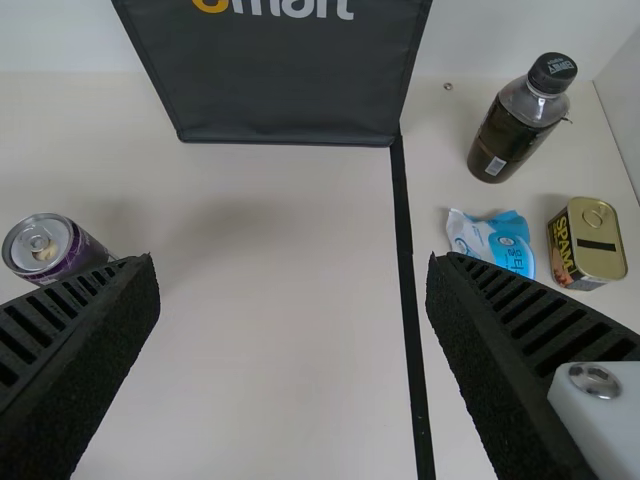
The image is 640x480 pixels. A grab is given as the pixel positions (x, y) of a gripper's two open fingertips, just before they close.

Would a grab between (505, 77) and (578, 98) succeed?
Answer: Yes

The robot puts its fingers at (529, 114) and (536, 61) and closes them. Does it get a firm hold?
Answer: Yes

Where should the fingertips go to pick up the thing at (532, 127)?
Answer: [[508, 73], [575, 103]]

